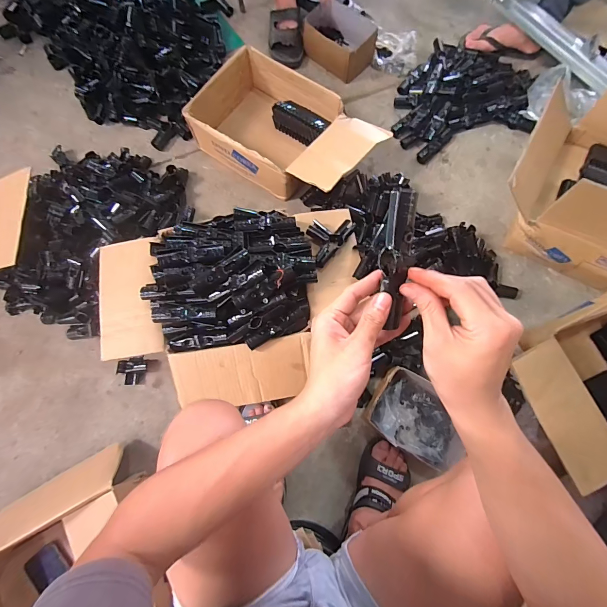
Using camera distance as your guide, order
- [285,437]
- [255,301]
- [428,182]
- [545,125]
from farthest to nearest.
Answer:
[428,182] > [545,125] > [255,301] > [285,437]

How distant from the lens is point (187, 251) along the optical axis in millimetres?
672

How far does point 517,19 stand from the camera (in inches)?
37.03

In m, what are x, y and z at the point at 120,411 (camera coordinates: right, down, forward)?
(-0.433, 0.254, 0.790)

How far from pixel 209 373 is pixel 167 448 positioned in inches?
12.36

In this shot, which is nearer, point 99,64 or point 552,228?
point 552,228

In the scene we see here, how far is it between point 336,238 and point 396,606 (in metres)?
0.620

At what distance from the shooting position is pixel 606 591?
28.0 centimetres

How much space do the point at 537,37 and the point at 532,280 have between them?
27.21 inches

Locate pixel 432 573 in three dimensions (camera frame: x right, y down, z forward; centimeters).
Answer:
(15.1, 31.6, 39.1)

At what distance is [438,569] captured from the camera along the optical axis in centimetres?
38.6

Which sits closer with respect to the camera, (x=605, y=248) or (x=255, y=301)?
(x=255, y=301)

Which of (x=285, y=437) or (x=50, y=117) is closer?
(x=285, y=437)

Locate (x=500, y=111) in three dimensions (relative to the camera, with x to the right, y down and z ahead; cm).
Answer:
(56.5, -55.0, 95.8)

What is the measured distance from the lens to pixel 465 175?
0.946 meters

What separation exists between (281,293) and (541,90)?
3.004 feet

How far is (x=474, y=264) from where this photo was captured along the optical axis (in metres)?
0.833

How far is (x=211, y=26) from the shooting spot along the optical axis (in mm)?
1054

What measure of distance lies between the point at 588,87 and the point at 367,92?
58.0 centimetres

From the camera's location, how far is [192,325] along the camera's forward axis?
0.706 m

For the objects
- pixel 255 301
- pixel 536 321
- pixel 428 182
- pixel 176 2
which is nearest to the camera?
pixel 255 301

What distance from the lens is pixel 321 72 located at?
3.505ft

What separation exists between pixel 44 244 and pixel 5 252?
20.7 centimetres
